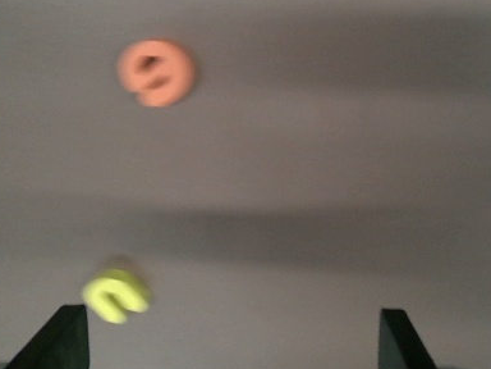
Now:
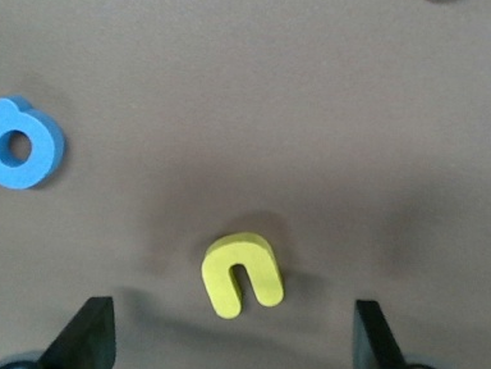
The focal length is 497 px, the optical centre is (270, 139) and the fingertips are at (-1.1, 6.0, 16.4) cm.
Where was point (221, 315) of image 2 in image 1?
[116, 323]
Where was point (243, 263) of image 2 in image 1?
[112, 292]
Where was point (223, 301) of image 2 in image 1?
[113, 314]
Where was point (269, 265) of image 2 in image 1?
[129, 289]
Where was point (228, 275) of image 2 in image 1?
[108, 299]
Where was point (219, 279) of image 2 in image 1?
[102, 305]
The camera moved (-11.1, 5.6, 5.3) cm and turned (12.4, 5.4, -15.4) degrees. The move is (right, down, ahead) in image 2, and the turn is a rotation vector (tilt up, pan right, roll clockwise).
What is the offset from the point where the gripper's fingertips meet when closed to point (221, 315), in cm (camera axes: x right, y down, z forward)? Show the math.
In image 1: (116, 323)
Lens distortion: small
With the camera's turn undone = (116, 323) rotated by (-12.4, -5.4, 15.4) degrees = (-23, 404)
Parallax in x = -23 - 221 = -244 px
Pixels from centre = -23 - 270 = -293 px
Depth = (focal length · move right - pixels from centre · move ahead) / parallax = (497 · (-11.1) - (-293) · 5.3) / (-244) = (-5516.7 - (-1552.9)) / (-244) = -3963.8 / (-244) = 16.2 cm
Right of the camera = (x - centre x) · depth / focal length = (221 - 270) · 16.2 / 497 = -1.6 cm
Down from the camera = (y - centre y) · depth / focal length = (315 - 139) · 16.2 / 497 = 5.7 cm
Offset = (right, down, depth) - fingertips = (-1.6, 5.7, 16.2) - (-1.1, 6.0, 16.4) = (-0.5, -0.3, -0.2) cm
Between the fingers? yes
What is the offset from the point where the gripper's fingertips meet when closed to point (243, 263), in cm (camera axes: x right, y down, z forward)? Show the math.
In image 1: (112, 292)
Lens distortion: small
With the camera's turn undone = (112, 292) rotated by (-12.4, -5.4, 15.4) degrees = (-14, 365)
Parallax in x = -14 - 243 = -257 px
Pixels from centre = -14 - 270 = -284 px
Depth = (focal length · move right - pixels from centre · move ahead) / parallax = (497 · (-11.1) - (-284) · 5.3) / (-257) = (-5516.7 - (-1505.2)) / (-257) = -4011.5 / (-257) = 15.6 cm
Right of the camera = (x - centre x) · depth / focal length = (243 - 270) · 15.6 / 497 = -0.8 cm
Down from the camera = (y - centre y) · depth / focal length = (263 - 139) · 15.6 / 497 = 3.9 cm
Offset = (right, down, depth) - fingertips = (-0.8, 3.9, 15.6) - (-1.1, 6.0, 16.4) = (0.3, -2.1, -0.8) cm
Between the fingers? no
